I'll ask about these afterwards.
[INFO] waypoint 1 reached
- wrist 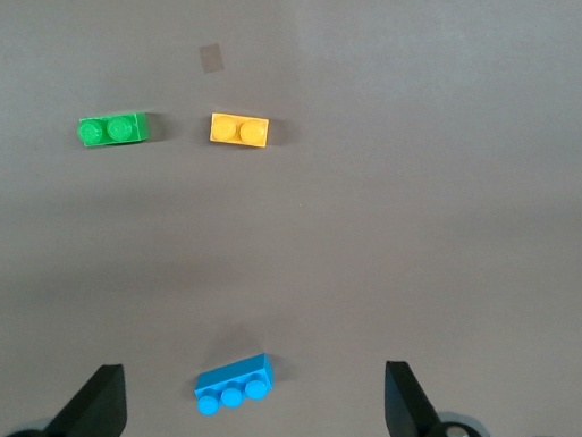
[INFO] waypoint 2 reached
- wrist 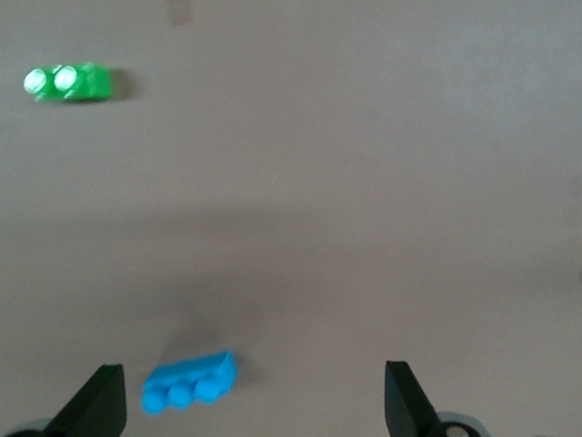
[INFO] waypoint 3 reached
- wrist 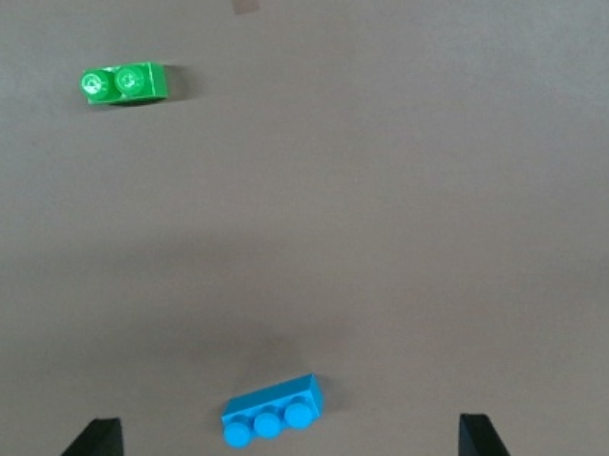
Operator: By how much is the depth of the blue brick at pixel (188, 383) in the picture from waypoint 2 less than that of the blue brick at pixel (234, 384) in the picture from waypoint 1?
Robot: 74 mm.
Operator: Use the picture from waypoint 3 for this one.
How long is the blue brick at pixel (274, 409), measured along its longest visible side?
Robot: Approx. 101 mm.
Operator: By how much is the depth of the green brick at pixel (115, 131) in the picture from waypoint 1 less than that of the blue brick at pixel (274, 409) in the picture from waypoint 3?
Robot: 85 mm.
